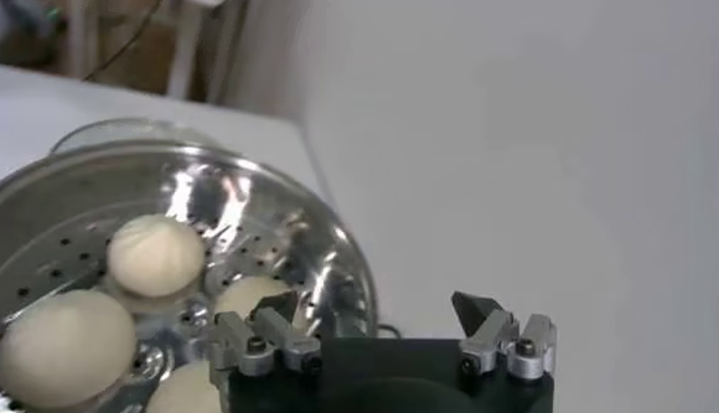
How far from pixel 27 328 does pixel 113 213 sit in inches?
5.86

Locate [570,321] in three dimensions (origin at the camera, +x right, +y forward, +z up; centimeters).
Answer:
(18.7, 36.2, -10.2)

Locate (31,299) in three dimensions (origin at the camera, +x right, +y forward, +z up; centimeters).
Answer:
(-24.3, 30.1, -6.9)

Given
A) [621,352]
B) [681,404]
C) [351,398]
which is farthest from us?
[621,352]

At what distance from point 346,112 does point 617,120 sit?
488 millimetres

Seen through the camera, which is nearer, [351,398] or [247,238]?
[351,398]

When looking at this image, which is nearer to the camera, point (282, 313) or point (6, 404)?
point (282, 313)

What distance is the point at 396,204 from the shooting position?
23.79 inches

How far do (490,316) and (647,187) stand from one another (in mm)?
222

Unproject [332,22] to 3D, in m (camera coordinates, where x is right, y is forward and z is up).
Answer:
(-0.054, 0.820, 0.366)

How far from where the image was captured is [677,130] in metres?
0.30

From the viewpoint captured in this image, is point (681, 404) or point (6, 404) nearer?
point (6, 404)

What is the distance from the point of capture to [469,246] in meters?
0.47

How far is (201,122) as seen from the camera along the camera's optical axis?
0.79 meters

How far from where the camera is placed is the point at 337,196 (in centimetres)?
76.4

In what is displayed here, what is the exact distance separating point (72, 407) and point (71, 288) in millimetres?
93

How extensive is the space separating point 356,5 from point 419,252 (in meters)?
0.47

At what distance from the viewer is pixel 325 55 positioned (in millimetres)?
841

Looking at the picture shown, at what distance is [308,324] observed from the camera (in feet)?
1.25

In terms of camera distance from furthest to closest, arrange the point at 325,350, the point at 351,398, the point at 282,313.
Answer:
the point at 282,313 > the point at 325,350 > the point at 351,398

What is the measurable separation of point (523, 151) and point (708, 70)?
6.15 inches

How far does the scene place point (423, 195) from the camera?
550 millimetres

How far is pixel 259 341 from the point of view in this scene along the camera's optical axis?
0.15m
